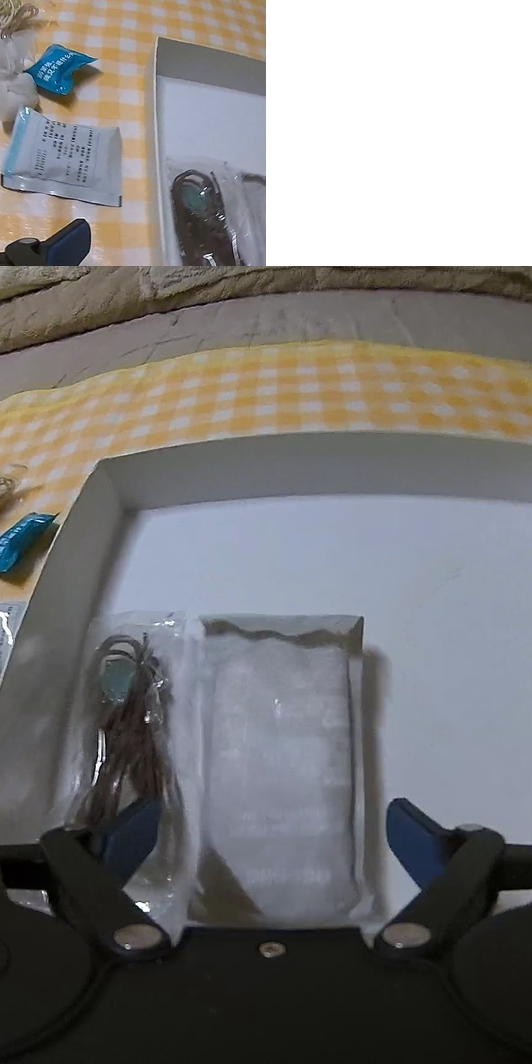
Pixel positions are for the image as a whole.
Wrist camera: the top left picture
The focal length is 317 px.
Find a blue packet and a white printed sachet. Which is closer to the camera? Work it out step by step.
Blue packet: pixel (58, 68), depth ≈ 27.1 cm
White printed sachet: pixel (65, 157), depth ≈ 22.7 cm
Depths: 22.7 < 27.1
Closer to the camera: white printed sachet
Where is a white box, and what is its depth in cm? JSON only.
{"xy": [244, 78], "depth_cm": 34.1}
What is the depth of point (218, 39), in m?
0.40
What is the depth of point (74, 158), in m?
0.23
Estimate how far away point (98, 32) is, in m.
0.34
